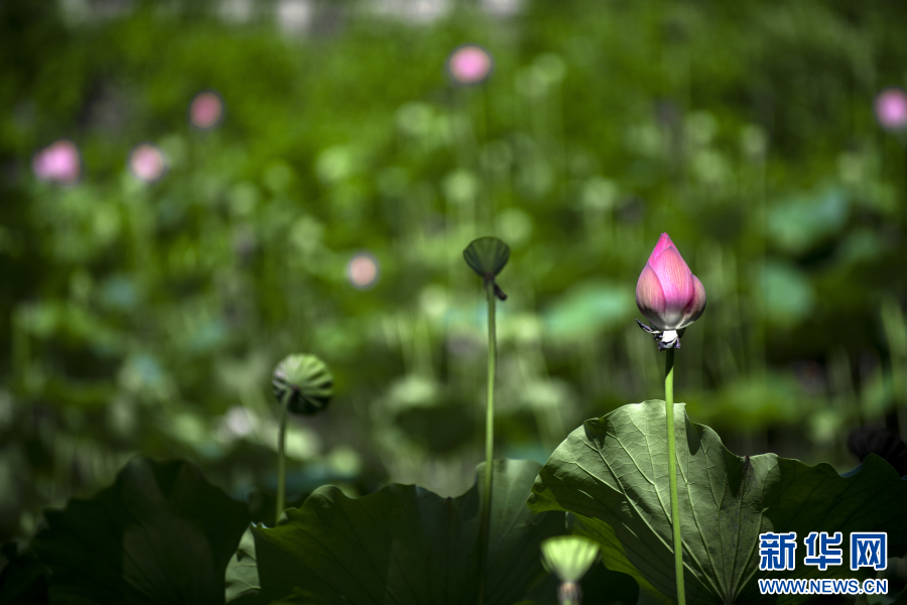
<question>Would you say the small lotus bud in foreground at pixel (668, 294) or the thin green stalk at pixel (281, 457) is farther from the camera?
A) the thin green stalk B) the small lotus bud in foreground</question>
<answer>A</answer>
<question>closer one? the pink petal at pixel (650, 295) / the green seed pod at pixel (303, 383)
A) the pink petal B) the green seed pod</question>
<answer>A</answer>
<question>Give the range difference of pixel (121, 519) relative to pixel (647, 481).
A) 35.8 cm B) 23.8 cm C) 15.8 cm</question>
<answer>C</answer>
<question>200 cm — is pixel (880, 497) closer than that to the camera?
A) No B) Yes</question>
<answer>B</answer>
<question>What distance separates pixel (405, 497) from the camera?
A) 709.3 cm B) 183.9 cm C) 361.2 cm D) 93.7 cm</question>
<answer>D</answer>
